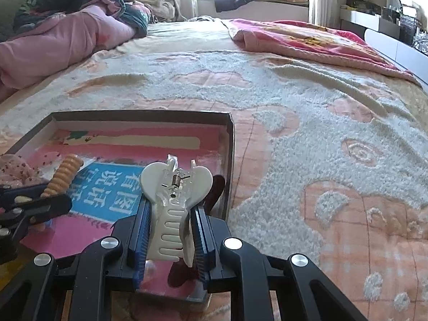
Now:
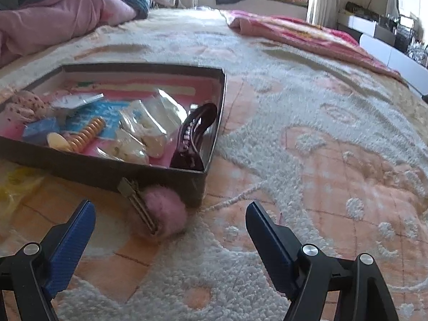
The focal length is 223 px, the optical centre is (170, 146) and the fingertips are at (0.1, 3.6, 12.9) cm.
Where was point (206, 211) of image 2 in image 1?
[210, 316]
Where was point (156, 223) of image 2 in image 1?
out of view
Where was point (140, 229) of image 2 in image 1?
out of view
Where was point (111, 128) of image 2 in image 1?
[105, 204]
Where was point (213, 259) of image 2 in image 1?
out of view
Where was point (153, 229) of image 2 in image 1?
out of view
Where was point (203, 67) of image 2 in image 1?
[208, 112]
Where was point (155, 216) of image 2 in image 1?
out of view
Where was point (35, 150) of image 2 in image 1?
[23, 248]
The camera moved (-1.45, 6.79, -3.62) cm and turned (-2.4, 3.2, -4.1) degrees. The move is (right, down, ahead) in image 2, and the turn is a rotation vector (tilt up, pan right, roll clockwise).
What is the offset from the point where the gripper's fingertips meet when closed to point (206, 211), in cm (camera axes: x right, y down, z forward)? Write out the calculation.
In image 1: (210, 316)
Lens distortion: too large to triangulate
Estimated depth ~ 16.4 cm
Right of the camera ~ 2.8 cm
Down from the camera ~ 5.0 cm
Offset = (right, down, depth) - fingertips = (2.8, 5.0, 16.4) - (0.1, 3.6, 12.9) = (2.7, 1.4, 3.5) cm
Between the fingers? no
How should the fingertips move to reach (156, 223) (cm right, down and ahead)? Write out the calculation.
In image 1: out of view, so can't triangulate
Estimated depth ~ 13.0 cm
Right of the camera ~ -0.9 cm
Down from the camera ~ 4.7 cm
Offset = (right, down, depth) - fingertips = (-0.9, 4.7, 13.0) - (0.1, 3.6, 12.9) = (-1.0, 1.1, 0.1) cm
Between the fingers? maybe
